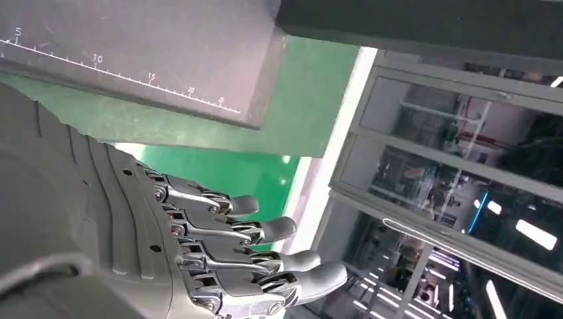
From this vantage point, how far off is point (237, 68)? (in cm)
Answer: 35.2
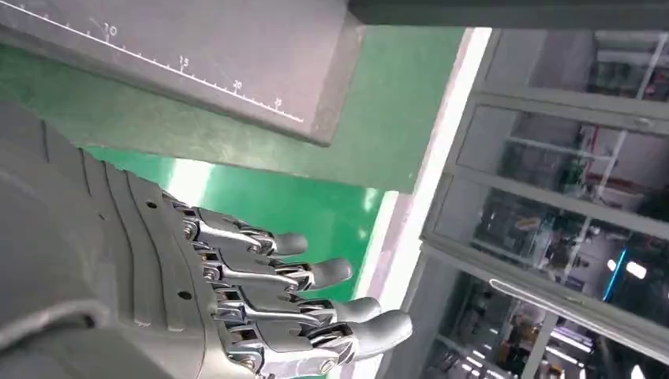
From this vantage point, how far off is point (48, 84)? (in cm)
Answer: 22.0
